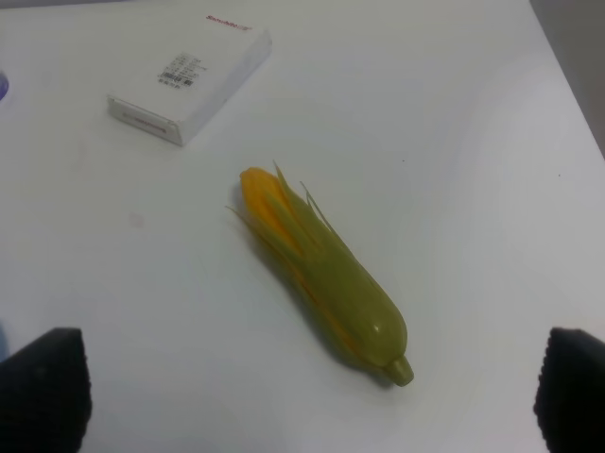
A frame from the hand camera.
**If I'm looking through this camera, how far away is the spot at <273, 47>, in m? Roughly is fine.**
0.58 metres

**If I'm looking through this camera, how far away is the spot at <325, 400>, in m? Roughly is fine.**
0.37 metres

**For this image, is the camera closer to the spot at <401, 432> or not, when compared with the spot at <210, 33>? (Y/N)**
Y

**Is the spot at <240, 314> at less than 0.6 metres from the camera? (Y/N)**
Y

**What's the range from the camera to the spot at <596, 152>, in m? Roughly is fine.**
0.48 metres

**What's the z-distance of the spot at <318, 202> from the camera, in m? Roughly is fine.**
0.46 metres

